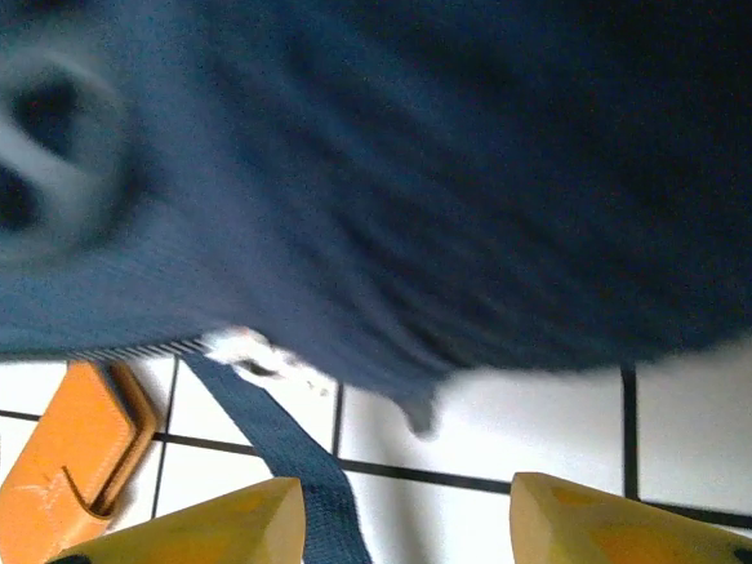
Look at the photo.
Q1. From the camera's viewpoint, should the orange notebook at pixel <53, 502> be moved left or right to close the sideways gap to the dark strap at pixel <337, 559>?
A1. right

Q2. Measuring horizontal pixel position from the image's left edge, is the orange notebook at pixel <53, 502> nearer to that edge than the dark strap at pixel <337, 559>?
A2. yes

